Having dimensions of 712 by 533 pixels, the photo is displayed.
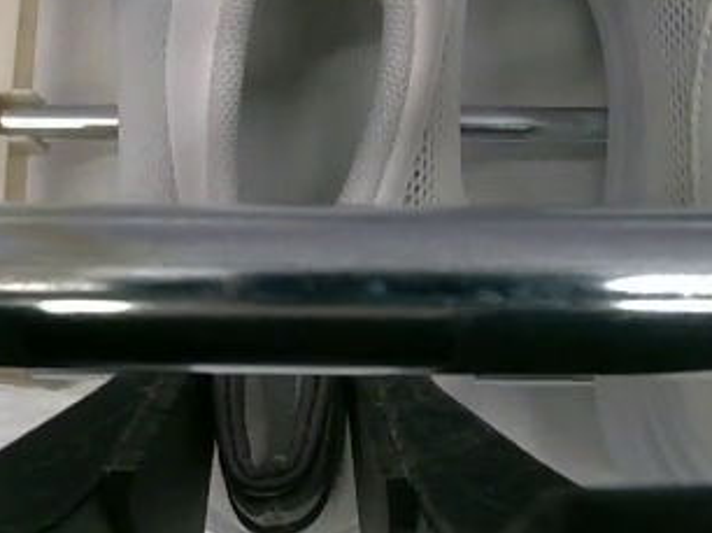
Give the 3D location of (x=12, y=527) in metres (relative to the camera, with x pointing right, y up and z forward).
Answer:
(-0.024, -0.019, 0.064)

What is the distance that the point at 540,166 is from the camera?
0.244 m

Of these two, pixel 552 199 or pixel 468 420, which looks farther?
pixel 552 199

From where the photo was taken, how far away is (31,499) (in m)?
0.075

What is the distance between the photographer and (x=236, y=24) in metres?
0.116

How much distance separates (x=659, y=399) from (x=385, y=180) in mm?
88

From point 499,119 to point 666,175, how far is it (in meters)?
0.060

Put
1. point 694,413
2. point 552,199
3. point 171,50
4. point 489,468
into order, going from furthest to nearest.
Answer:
point 552,199, point 694,413, point 171,50, point 489,468

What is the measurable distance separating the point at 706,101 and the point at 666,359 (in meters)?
0.109

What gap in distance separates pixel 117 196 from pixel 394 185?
0.474 feet

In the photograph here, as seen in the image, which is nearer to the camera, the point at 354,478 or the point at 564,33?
the point at 354,478

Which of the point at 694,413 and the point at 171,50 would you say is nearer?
the point at 171,50

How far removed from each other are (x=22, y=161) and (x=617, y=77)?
0.142m

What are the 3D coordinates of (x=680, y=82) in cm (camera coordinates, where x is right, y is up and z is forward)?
(5.5, 3.1, 15.6)

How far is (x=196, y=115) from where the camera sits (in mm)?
116

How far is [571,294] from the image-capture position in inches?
2.02

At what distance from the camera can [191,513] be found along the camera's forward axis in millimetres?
113

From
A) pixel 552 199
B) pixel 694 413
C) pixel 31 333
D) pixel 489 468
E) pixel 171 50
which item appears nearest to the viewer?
pixel 31 333

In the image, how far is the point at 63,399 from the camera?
23.5cm

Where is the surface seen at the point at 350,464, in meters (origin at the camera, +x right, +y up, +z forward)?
(-0.001, -0.027, 0.125)

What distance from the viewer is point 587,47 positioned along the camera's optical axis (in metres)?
0.248

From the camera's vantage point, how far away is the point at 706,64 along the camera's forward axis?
149 millimetres

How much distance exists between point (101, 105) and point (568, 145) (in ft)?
0.402
